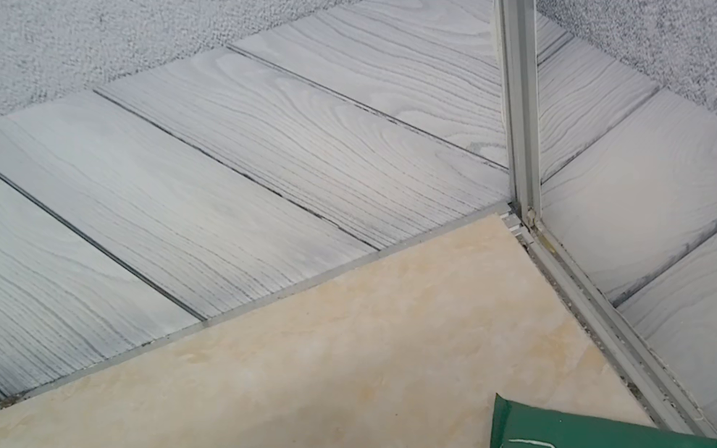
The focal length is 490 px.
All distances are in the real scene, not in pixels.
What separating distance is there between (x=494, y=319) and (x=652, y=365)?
0.541 feet

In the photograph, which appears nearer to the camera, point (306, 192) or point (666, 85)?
point (666, 85)

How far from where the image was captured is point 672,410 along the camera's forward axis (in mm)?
375

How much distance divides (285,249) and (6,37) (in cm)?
28.1

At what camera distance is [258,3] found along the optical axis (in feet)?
1.738

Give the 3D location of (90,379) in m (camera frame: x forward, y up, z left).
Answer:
(0.605, -0.170, 0.294)

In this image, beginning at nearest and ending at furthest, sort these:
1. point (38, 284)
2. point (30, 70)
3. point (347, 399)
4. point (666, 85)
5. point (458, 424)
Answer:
point (666, 85) → point (458, 424) → point (347, 399) → point (30, 70) → point (38, 284)

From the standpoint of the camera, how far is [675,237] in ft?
1.234

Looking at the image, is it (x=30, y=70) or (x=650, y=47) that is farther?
(x=30, y=70)

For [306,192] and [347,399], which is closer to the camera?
[347,399]

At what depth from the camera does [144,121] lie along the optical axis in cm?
54.4

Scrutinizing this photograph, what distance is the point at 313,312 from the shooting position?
580 mm

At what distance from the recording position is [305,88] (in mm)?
555

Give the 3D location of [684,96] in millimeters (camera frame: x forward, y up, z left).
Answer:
(335, 88, -239)

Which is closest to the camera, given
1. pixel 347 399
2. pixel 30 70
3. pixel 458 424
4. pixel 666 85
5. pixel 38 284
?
pixel 666 85

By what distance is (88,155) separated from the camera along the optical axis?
0.550 m

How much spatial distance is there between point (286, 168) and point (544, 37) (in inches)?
11.94

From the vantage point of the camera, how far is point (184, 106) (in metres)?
0.545

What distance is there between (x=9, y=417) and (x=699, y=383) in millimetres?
722

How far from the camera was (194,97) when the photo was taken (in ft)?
1.783

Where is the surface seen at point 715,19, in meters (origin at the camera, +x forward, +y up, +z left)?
(0.294, 0.122, -0.227)

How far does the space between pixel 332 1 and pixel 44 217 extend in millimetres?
345

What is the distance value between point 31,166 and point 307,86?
0.263m
